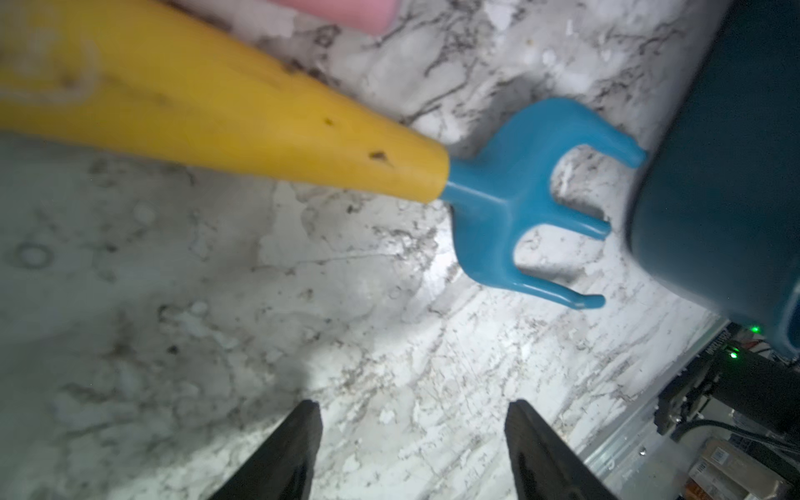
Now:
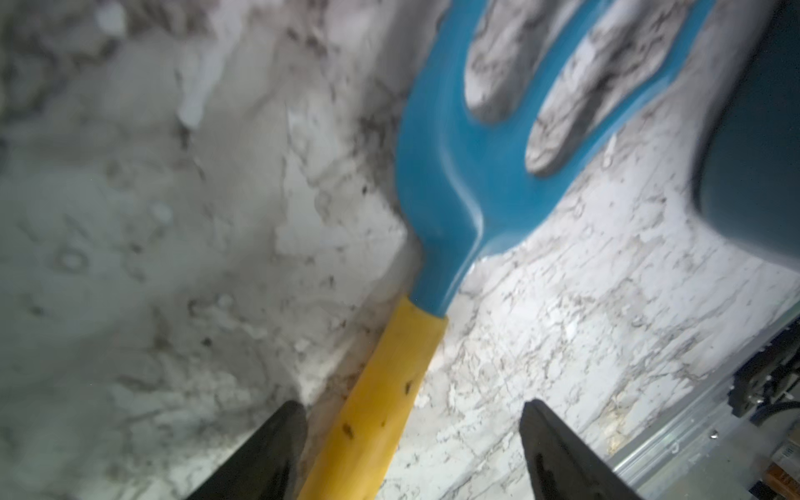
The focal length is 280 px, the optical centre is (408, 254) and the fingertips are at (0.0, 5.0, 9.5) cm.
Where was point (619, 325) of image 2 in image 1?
[566, 347]
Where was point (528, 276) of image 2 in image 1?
[491, 298]
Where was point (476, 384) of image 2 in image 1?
[439, 401]
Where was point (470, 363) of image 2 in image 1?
[435, 379]
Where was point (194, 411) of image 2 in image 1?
[147, 425]
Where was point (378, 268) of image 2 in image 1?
[356, 284]
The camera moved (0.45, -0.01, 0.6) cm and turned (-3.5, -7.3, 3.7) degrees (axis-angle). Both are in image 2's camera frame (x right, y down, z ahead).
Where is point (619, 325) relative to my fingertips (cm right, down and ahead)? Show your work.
Match in image 1: (566, 347)
Lens distortion: small
Without the rotation = (566, 347) rotated by (3.5, 7.3, -3.7) degrees = (619, 323)
Shift in y = 323 - 325 = -2 px, too small to triangulate
Depth by eye: about 15.2 cm
Right of the camera: about 11.5 cm
Down from the camera: about 3.6 cm
Offset = (right, down, depth) - fingertips = (11.5, 3.6, 15.2) - (0.0, 5.0, 9.5) = (11.5, -1.4, 5.7) cm
Between the fingers? no
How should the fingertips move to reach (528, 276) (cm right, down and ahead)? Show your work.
Match in image 1: (491, 298)
Lens distortion: small
Without the rotation = (491, 298) rotated by (3.5, 7.3, -3.7) degrees = (533, 275)
Shift in x = 533 - 528 = 5 px, too small to triangulate
Depth by eye: about 11.1 cm
Right of the camera = (x - centre x) * depth / focal length = (528 - 408) * 11.1 / 280 = 4.8 cm
Down from the camera = (y - centre y) * depth / focal length = (276 - 254) * 11.1 / 280 = 0.9 cm
Offset = (right, down, depth) - fingertips = (4.8, 0.9, 11.1) - (0.0, 5.0, 9.5) = (4.8, -4.1, 1.6) cm
Between the fingers? no
